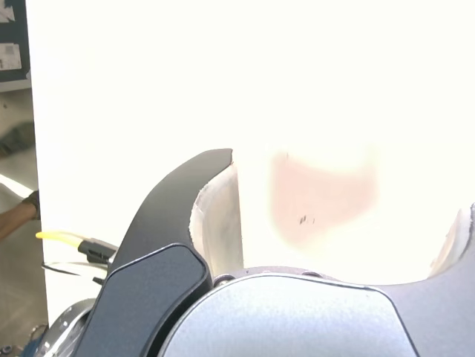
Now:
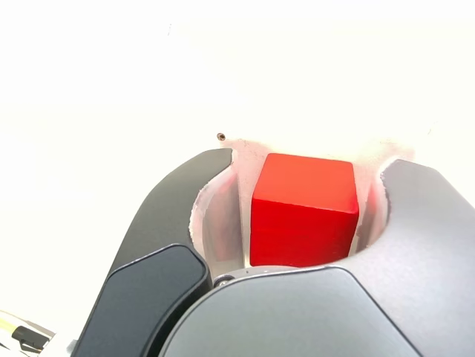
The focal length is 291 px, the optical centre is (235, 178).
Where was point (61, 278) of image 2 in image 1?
[138, 145]
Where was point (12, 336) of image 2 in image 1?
[79, 250]
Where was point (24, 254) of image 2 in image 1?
[100, 123]
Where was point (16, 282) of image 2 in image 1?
[85, 175]
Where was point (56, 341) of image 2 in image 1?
hidden
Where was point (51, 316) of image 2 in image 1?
[119, 219]
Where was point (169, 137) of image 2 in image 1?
out of view
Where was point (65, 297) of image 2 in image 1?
[139, 177]
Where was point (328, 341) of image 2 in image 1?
out of view
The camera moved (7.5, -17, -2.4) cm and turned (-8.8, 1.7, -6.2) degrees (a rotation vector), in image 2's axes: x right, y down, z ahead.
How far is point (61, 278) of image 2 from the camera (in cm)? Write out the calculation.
Match in image 1: (138, 145)
Lens distortion: small
Without the rotation = (138, 145) rotated by (8.8, -1.7, 6.2) degrees = (132, 87)
Parallax in y = 87 - 278 = -191 px
Pixels from centre = 87 - 178 = -91 px
Depth = (focal length × move down - pixels from centre × move ahead) / parallax = (291 × (-17) - (-91) × (-2.4)) / (-191) = (-4947 - 218.4) / (-191) = -5165.4 / (-191) = 27.0 cm
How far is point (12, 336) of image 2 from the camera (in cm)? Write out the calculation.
Match in image 1: (79, 250)
Lens distortion: small
Without the rotation = (79, 250) rotated by (8.8, -1.7, 6.2) degrees = (67, 187)
Parallax in y = 187 - 336 = -149 px
Pixels from centre = 187 - 178 = 9 px
Depth = (focal length × move down - pixels from centre × move ahead) / parallax = (291 × (-17) - 9 × (-2.4)) / (-149) = (-4947 - (-21.6)) / (-149) = -4925.4 / (-149) = 33.1 cm
